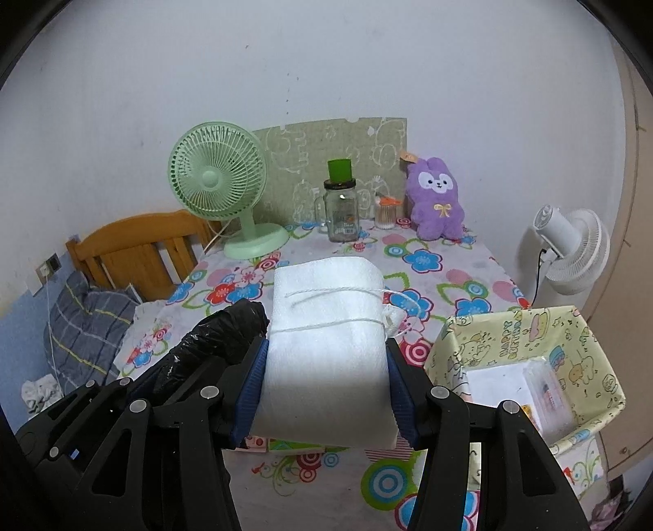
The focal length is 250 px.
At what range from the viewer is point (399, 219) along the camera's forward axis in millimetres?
663

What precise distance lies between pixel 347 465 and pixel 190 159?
1.785 ft

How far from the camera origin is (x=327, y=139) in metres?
0.575

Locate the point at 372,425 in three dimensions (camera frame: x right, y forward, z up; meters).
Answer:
(0.020, 0.092, -0.061)

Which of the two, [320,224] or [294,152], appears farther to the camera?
[320,224]

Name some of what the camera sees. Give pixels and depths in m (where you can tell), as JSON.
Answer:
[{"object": "purple plush bunny", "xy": [438, 199], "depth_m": 0.520}, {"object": "white foam roll", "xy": [326, 334], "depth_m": 0.107}, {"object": "yellow cartoon-print fabric bin", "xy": [526, 367], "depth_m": 0.234}, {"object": "white fan", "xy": [571, 244]}]

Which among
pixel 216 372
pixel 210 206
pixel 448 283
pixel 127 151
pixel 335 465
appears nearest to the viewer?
pixel 216 372

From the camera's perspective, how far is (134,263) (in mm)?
792

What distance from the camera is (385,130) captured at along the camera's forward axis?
1.798 feet

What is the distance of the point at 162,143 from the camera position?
569mm

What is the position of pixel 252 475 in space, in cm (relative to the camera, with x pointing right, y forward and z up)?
(-7.5, 19.5, -20.3)

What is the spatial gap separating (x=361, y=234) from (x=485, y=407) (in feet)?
1.854

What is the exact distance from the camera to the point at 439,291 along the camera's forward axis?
40.0 centimetres

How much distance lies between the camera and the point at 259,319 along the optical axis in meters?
0.152

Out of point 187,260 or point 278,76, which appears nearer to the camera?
point 278,76

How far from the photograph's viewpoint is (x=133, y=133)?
536mm

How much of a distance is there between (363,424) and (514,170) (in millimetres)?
822

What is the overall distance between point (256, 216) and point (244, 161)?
29.8 cm
